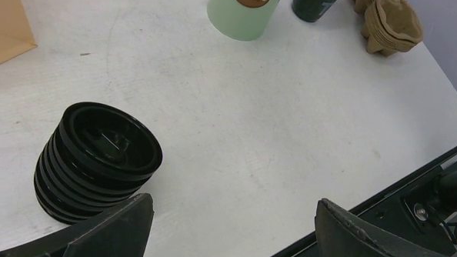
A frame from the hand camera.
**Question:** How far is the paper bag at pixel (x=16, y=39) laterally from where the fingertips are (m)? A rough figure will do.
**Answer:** Around 0.26 metres to the left.

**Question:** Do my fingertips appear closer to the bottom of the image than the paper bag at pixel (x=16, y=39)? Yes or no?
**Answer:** Yes.

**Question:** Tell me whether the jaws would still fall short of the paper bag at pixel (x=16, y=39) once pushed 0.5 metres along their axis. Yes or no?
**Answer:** No

